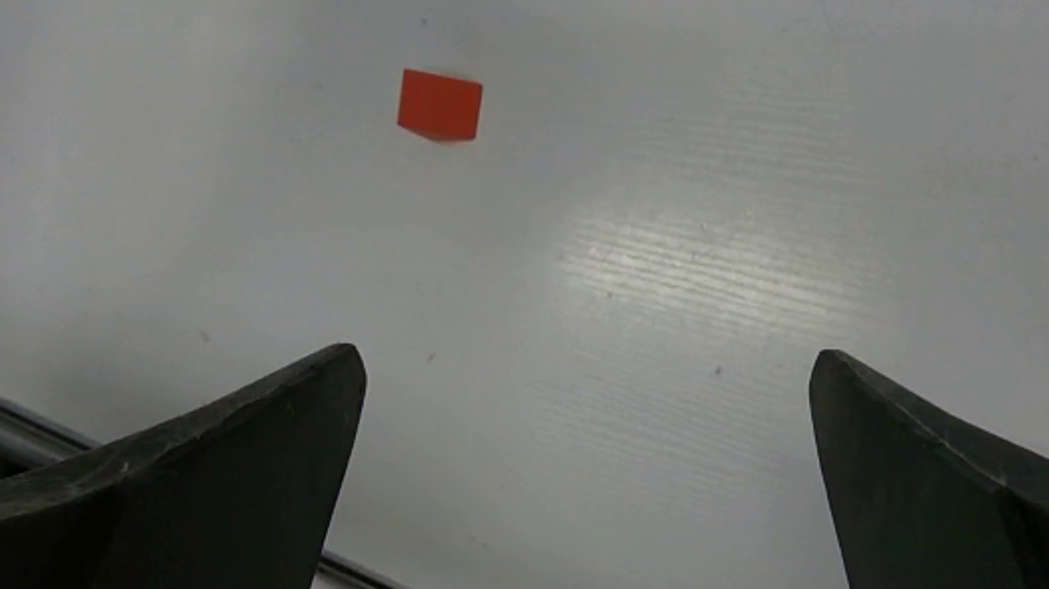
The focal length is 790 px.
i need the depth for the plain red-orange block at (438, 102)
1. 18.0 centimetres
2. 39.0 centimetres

2

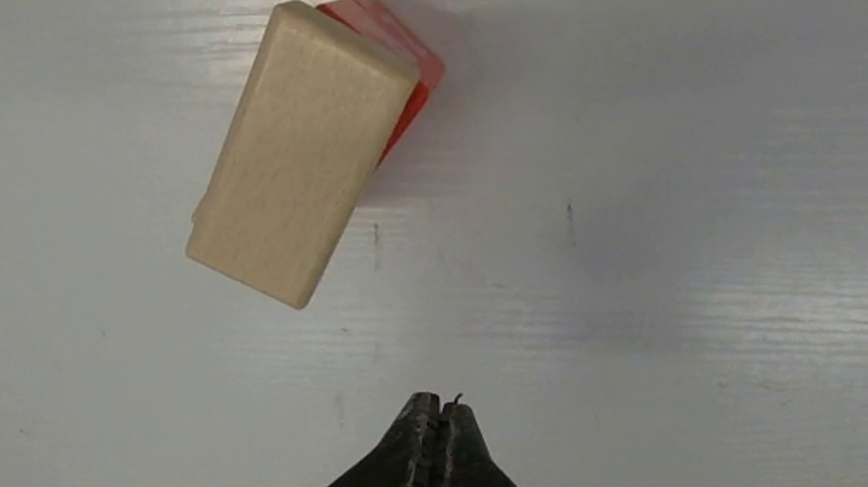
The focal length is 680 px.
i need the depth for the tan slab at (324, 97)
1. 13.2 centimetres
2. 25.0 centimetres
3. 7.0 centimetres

1

